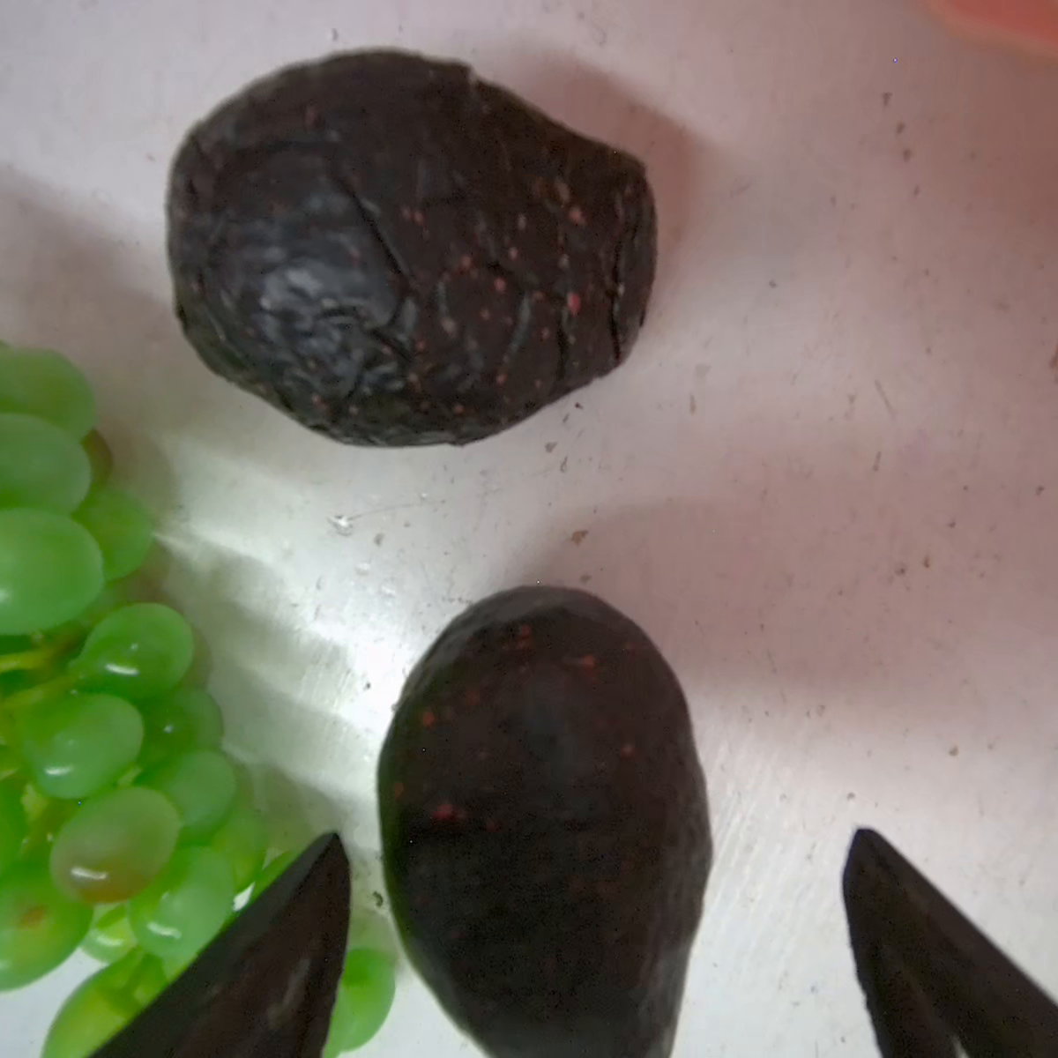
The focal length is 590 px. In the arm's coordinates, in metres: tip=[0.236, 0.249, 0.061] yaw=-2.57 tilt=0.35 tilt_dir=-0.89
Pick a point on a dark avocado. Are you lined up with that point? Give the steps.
Dark avocado: at (412, 244)
Going straight down, the gripper lands at: (591, 722)
Error right in the image ≈ -0.023 m
Error up in the image ≈ 0.088 m
Image right, in the arm's axes = (cos(yaw), sin(yaw)) = (cos(-2.57), sin(-2.57)) = (-0.841, -0.541)
Image up, in the arm's axes = (-sin(yaw), cos(yaw)) = (0.541, -0.841)
Move = error right * image right + error up * image up = -0.023 * (-0.841, -0.541) + 0.088 * (0.541, -0.841) = (0.067, -0.062) m
New position = tip + move = (0.236, 0.249) + (0.067, -0.062) = (0.303, 0.187) m
Distance to move = sqrt(0.067^2 + (-0.062)^2) = 0.091 m
Lined up (within 0.02 m)? 0.091 >= 0.02, so no
